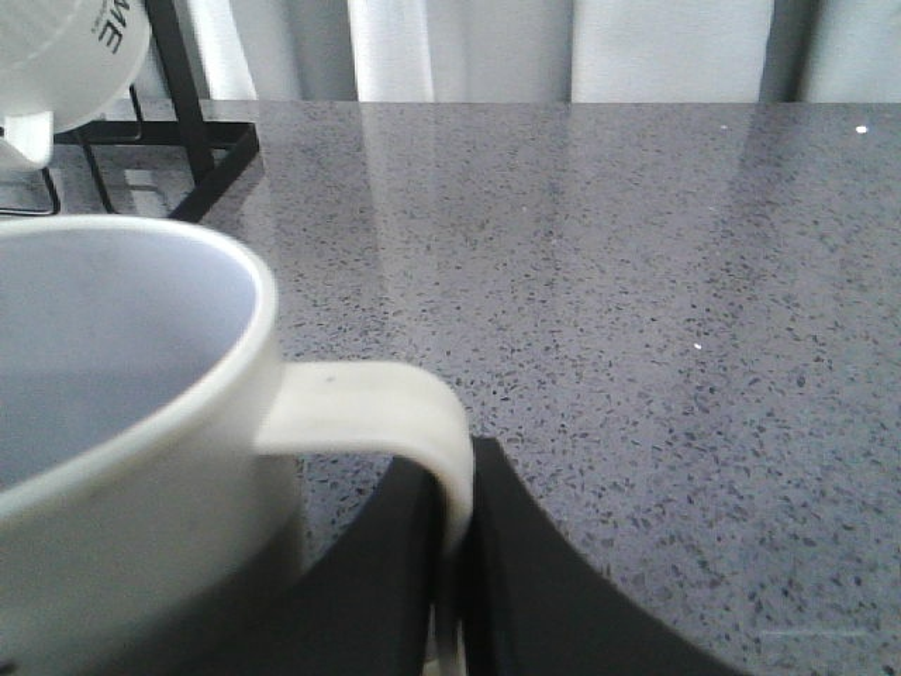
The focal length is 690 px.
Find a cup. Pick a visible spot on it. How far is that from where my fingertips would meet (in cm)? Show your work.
Where the fingertips would meet: pixel (463, 512), depth ≈ 11.7 cm
Cup: pixel (158, 418), depth ≈ 7.0 cm
Ahead = object depth - fingertip depth = 7.0 - 11.7 = -4.7 cm
Right of the fingertips ≈ -3.2 cm
Down from the fingertips ≈ -2.2 cm
Total distance = √(ahead² + right² + down²) = √((-4.7)² + (-3.2)² + (-2.2)²) = 6.1 cm
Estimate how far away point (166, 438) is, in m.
0.069
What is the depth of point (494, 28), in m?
0.436
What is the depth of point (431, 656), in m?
0.090
